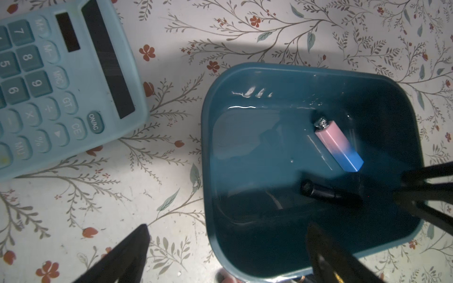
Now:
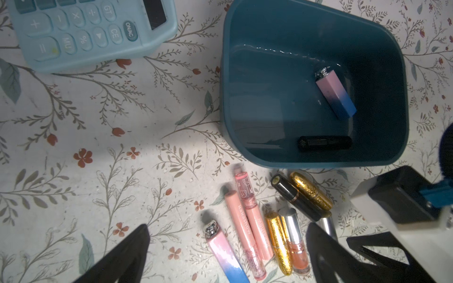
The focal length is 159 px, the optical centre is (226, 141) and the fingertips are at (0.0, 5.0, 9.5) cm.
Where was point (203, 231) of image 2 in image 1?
out of view
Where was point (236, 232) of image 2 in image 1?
out of view
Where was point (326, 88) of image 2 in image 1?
[327, 140]
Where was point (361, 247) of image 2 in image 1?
out of view
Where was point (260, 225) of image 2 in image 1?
out of view
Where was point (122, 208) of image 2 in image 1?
out of view
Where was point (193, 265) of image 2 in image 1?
out of view
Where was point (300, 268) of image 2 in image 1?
out of view
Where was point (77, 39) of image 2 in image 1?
[32, 142]
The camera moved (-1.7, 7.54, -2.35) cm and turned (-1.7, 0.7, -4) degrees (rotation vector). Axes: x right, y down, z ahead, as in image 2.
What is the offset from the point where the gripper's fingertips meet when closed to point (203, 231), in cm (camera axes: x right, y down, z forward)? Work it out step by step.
In image 1: out of view, so can't triangulate
Estimated depth ≈ 17.9 cm
Right of the camera ≈ -2.6 cm
Down from the camera ≈ 9.5 cm
Offset = (right, down, depth) - fingertips = (-2.6, 9.5, 17.9) - (0.0, 5.0, 9.5) = (-2.6, 4.5, 8.4) cm
Between the fingers? no
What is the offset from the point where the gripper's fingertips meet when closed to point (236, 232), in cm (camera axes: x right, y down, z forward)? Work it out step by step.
In image 1: out of view, so can't triangulate
Estimated depth ≈ 20.0 cm
Right of the camera ≈ 1.3 cm
Down from the camera ≈ 10.7 cm
Offset = (right, down, depth) - fingertips = (1.3, 10.7, 20.0) - (0.0, 5.0, 9.5) = (1.3, 5.7, 10.5) cm
Between the fingers? no
